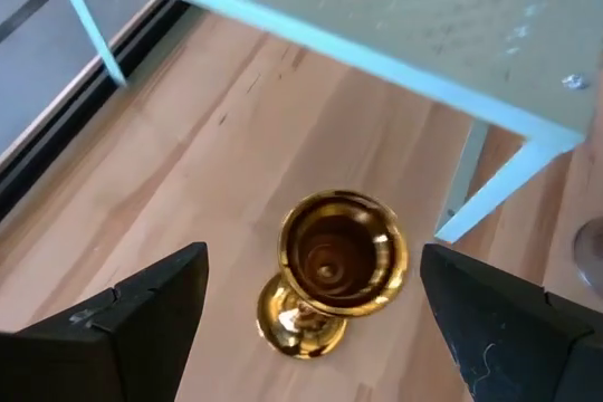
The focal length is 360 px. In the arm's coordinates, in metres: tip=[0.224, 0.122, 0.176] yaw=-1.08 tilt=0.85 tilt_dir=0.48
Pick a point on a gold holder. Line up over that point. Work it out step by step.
Gold holder: pixel (337, 283)
Going straight down, the gripper lands at: (317, 266)
Offset right in the picture ≈ 0.004 m
Offset up in the picture ≈ -0.008 m
Picture right, in the arm's axes = (cos(yaw), sin(yaw)) = (cos(-1.08), sin(-1.08)) = (0.471, -0.882)
Picture up, in the arm's axes = (-sin(yaw), cos(yaw)) = (0.882, 0.471)
Move = offset right × picture right + offset up × picture up = 0.004 × (0.471, -0.882) + (-0.008) × (0.882, 0.471) = (-0.005, -0.007) m
Target = tip + move = (0.224, 0.122) + (-0.005, -0.007) = (0.219, 0.115) m
Distance to move = √((-0.005)² + (-0.007)²) = 0.009 m
Lined up before moving (within 0.02 m)? 0.009 < 0.02, so yes
